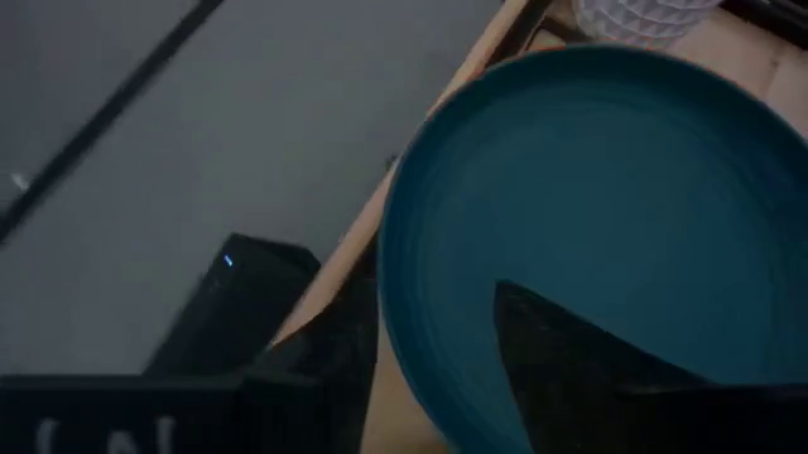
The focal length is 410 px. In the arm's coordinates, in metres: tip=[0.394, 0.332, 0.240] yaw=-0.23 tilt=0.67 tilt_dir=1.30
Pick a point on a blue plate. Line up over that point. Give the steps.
Blue plate: pixel (601, 182)
Spot straight below the gripper: (424, 330)
Error right in the image ≈ 0.093 m
Error up in the image ≈ 0.075 m
Image right, in the arm's axes = (cos(yaw), sin(yaw)) = (cos(-0.23), sin(-0.23)) = (0.974, -0.228)
Image up, in the arm's axes = (-sin(yaw), cos(yaw)) = (0.228, 0.974)
Move = error right × image right + error up × image up = 0.093 × (0.974, -0.228) + 0.075 × (0.228, 0.974) = (0.108, 0.052) m
Target = tip + move = (0.394, 0.332) + (0.108, 0.052) = (0.502, 0.384) m
Length of the move = √(0.108² + 0.052²) = 0.120 m
Already lined up (within 0.02 m)? 0.120 ≥ 0.02, so no
